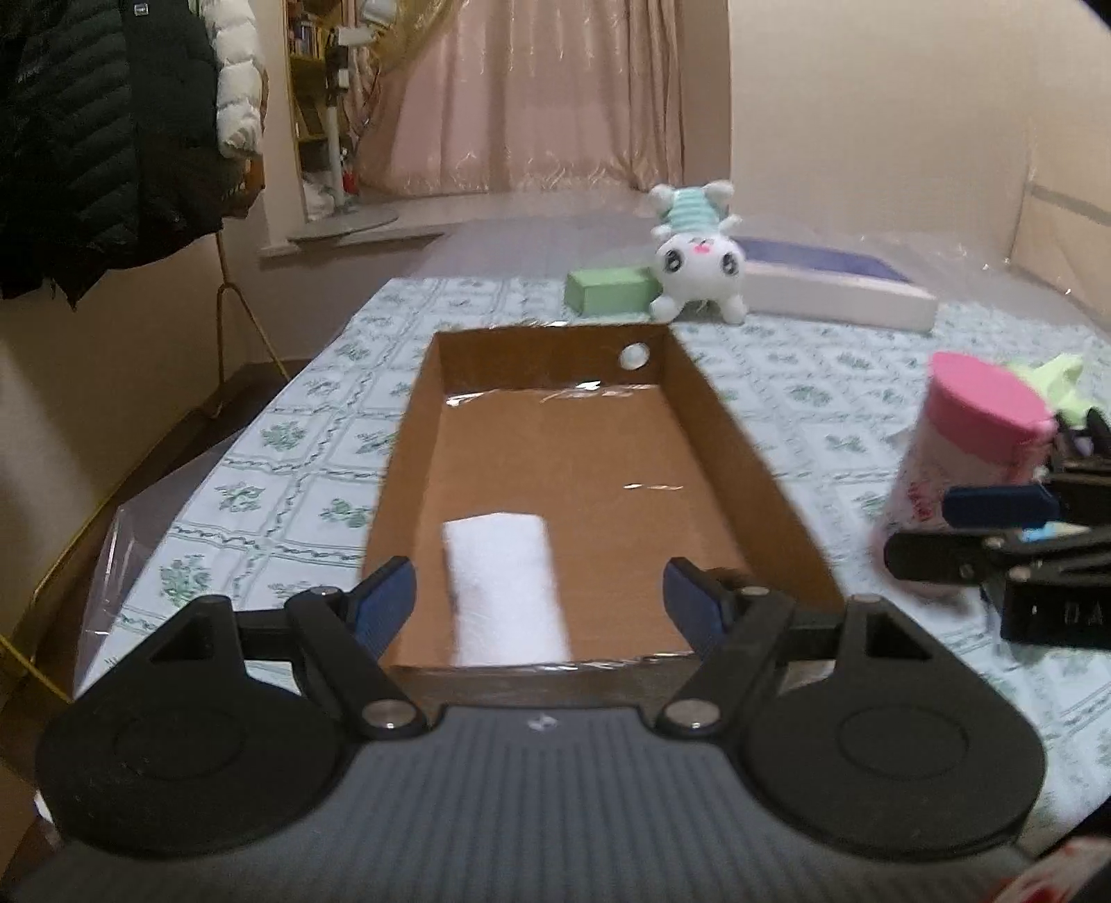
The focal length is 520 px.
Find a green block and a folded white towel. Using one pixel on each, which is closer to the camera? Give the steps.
Green block: pixel (612, 289), depth ~ 65.6 cm
Folded white towel: pixel (504, 587), depth ~ 25.9 cm
Compare the depths: 25.9 < 65.6
Closer: folded white towel
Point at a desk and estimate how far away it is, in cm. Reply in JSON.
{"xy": [313, 445], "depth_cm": 41.5}
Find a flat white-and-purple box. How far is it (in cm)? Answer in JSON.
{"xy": [834, 282], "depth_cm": 62.1}
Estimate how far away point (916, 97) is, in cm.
105.8
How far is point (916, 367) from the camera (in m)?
0.525
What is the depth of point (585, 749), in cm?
5.2
